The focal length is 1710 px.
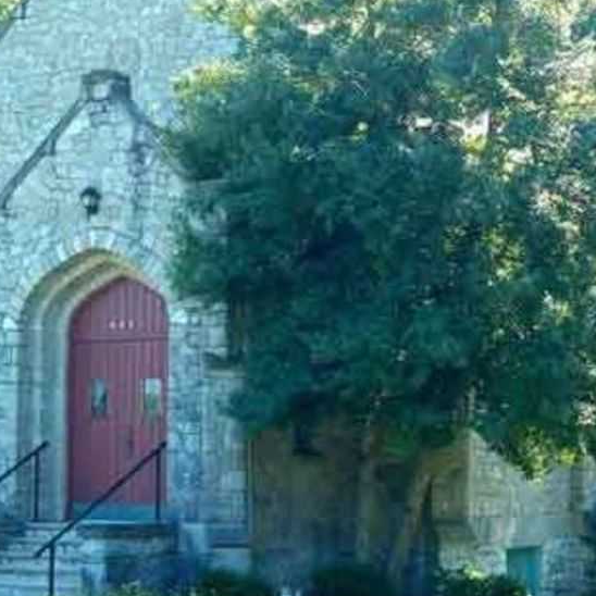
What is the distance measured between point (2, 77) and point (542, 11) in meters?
11.6

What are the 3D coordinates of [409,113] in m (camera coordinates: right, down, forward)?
(1.31, -2.16, 20.05)

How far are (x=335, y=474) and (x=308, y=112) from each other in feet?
16.2

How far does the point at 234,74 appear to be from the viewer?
20.4 meters

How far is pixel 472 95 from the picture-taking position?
1948 centimetres

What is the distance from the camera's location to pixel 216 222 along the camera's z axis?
20.3 meters

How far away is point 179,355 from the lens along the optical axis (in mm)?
21760

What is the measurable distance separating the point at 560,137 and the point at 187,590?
6915 mm

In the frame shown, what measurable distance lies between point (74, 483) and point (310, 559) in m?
4.28

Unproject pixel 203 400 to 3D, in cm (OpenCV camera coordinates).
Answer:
(-117, 128, 2141)

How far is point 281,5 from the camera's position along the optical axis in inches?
817

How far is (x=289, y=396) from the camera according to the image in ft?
63.6

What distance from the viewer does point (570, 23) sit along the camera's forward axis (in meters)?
19.9

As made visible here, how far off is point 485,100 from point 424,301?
2.46m

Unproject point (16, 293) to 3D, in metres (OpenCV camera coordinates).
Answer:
(-3.82, -0.07, 23.26)

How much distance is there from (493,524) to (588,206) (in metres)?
6.31

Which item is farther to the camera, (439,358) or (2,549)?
(2,549)

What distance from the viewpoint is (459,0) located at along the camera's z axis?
64.1 feet

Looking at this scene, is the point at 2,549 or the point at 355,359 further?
the point at 2,549

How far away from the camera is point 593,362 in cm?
1933
